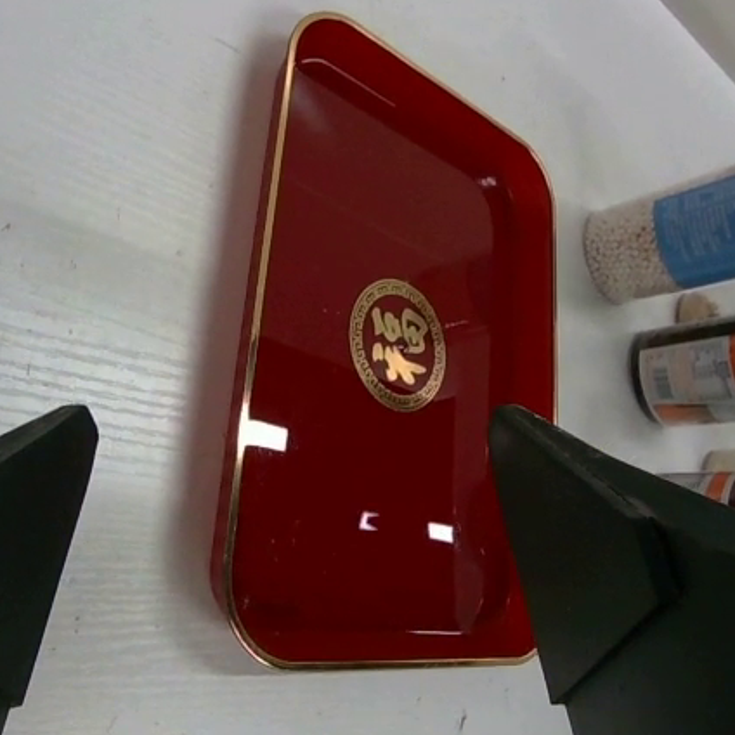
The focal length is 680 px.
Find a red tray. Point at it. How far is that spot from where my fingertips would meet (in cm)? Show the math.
Where the fingertips would meet: pixel (287, 421), depth ≈ 14.9 cm
Red tray: pixel (401, 297), depth ≈ 28.4 cm
Ahead = object depth − fingertip depth = 28.4 − 14.9 = 13.5 cm
Right of the fingertips ≈ 4.3 cm
Down from the fingertips ≈ -3.7 cm
Distance = √(ahead² + right² + down²) = √(13.5² + 4.3² + (-3.7)²) = 14.6 cm
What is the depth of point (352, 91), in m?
0.289
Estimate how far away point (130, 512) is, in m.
0.197
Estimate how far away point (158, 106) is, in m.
0.229
